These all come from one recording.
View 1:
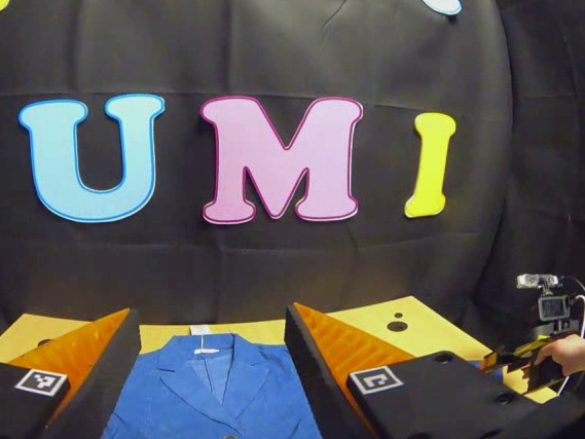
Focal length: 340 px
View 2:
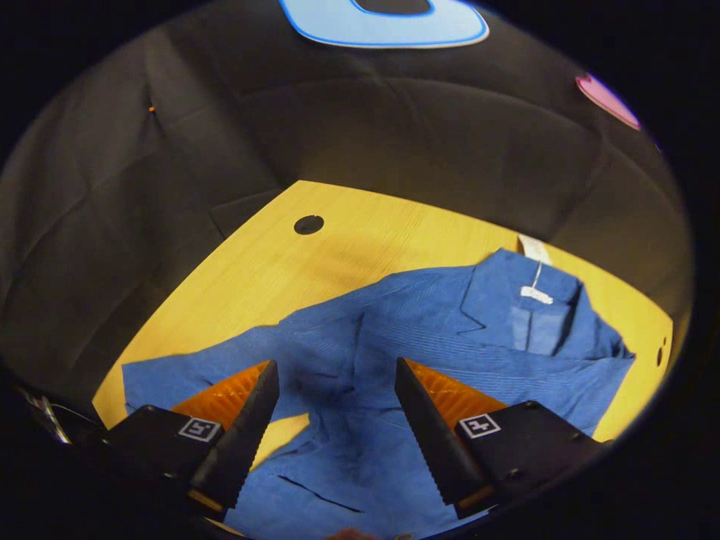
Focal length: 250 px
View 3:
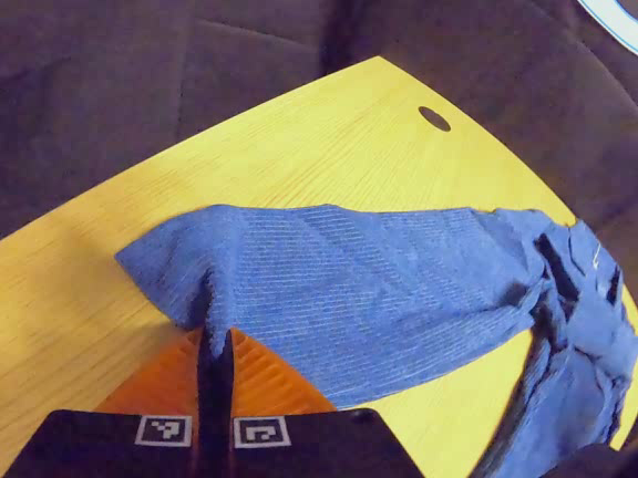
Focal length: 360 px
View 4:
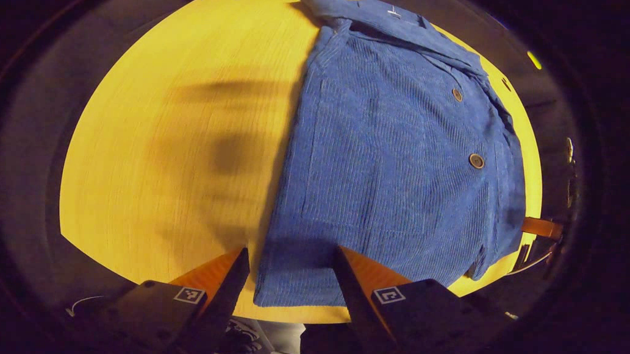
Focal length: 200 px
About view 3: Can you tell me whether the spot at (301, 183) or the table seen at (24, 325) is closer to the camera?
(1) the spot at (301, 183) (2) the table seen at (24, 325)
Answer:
(2) the table seen at (24, 325)
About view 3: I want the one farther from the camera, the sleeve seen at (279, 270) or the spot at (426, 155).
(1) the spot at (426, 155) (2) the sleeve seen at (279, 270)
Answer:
(1) the spot at (426, 155)
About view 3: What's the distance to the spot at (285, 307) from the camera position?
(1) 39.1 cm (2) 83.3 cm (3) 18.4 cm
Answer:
(3) 18.4 cm
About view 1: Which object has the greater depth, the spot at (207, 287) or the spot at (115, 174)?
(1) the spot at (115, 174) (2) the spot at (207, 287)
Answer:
(2) the spot at (207, 287)
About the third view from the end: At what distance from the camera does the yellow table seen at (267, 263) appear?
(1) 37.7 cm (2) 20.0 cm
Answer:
(1) 37.7 cm
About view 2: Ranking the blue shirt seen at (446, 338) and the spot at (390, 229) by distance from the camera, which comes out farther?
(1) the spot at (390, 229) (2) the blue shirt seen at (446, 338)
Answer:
(1) the spot at (390, 229)
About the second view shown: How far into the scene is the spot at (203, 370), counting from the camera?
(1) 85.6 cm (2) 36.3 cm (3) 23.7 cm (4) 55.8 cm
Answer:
(3) 23.7 cm
